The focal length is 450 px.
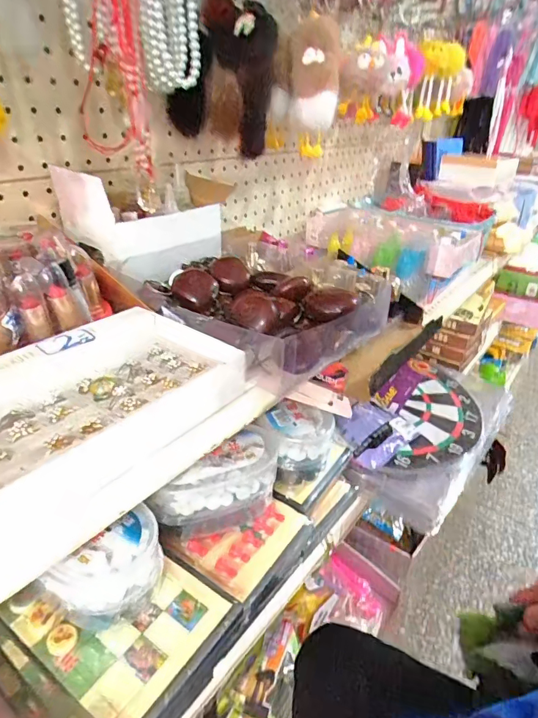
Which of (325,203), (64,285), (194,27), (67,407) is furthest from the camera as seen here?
(325,203)

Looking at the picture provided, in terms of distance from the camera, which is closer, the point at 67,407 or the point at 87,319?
the point at 67,407

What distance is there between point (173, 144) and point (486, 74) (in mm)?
753

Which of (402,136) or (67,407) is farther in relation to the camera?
(402,136)

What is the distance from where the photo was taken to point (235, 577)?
18.59 inches

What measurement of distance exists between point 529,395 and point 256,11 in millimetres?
1911

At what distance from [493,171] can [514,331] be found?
79.2cm

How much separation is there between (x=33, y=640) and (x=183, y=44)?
0.57 m

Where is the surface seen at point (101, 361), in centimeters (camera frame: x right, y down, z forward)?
(-12.5, 0.2, 33.4)

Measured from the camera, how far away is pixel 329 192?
0.90 m

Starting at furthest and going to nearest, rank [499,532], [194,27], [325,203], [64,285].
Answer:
[499,532] > [325,203] > [194,27] > [64,285]

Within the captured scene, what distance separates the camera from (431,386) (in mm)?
854

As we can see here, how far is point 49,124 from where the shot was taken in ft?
1.51

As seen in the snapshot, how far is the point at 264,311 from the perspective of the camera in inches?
15.79

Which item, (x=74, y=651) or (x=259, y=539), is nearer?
(x=74, y=651)

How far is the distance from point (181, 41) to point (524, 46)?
1007mm

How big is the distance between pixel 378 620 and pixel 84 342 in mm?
928

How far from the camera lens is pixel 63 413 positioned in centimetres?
28.3

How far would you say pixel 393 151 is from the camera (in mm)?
1021

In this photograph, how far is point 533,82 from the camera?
130.4 cm

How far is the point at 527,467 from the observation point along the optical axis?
5.125 feet

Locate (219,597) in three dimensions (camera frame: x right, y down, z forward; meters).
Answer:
(-0.048, 0.233, 0.435)

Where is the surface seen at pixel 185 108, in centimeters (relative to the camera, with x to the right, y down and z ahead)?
(-11.0, -33.1, 59.0)
